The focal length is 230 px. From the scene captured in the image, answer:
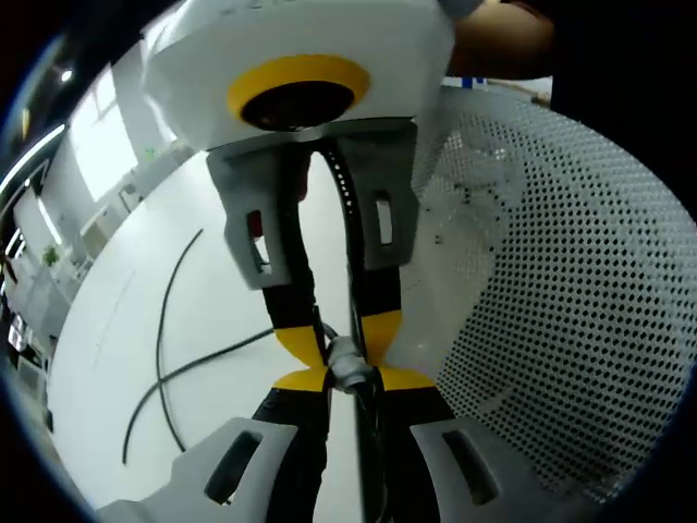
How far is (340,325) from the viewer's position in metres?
0.249

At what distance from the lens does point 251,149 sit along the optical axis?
7.2 centimetres

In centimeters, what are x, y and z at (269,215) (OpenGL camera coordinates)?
(-3.3, 1.9, -8.7)

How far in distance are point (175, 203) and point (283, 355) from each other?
780 millimetres

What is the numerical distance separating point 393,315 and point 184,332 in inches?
12.52

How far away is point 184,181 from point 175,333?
3.032 ft

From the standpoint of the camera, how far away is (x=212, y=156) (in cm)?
6.9

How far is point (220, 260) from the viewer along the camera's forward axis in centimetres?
36.1

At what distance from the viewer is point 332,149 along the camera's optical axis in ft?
0.262

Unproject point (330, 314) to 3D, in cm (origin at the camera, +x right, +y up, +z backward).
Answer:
(-2.5, -5.9, -26.1)

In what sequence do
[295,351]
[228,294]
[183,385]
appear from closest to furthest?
[295,351] < [183,385] < [228,294]

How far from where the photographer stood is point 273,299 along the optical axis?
0.327 feet

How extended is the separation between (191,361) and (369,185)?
0.308m

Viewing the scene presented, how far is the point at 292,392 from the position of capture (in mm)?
77

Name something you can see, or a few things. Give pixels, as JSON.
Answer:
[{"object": "thin black cable", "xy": [248, 343]}, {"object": "small pale cable gland", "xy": [346, 367]}]

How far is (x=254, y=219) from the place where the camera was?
89 mm

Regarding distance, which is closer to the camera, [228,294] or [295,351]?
[295,351]

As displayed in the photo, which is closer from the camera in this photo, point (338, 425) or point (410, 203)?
point (410, 203)
